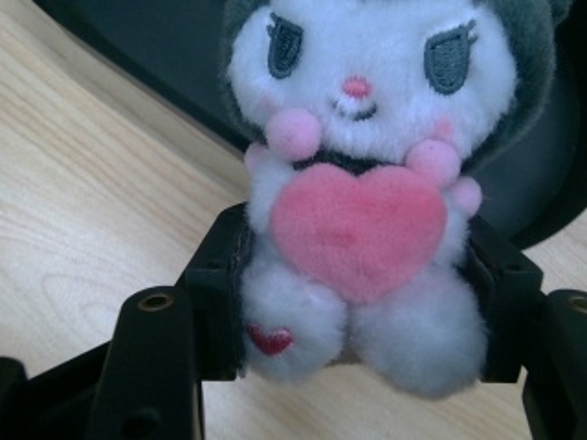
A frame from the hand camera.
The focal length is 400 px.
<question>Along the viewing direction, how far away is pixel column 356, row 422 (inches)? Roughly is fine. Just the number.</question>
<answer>7</answer>
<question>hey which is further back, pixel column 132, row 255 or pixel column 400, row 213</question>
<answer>pixel column 132, row 255</answer>
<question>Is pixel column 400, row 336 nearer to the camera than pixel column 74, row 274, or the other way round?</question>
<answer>pixel column 400, row 336</answer>
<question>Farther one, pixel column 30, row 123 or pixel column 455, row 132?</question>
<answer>pixel column 30, row 123</answer>
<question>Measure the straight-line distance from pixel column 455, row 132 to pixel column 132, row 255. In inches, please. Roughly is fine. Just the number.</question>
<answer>6</answer>
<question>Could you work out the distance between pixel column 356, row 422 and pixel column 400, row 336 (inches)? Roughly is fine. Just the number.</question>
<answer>5</answer>
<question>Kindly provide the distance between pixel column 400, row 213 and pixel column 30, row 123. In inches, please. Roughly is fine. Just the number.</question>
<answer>7</answer>
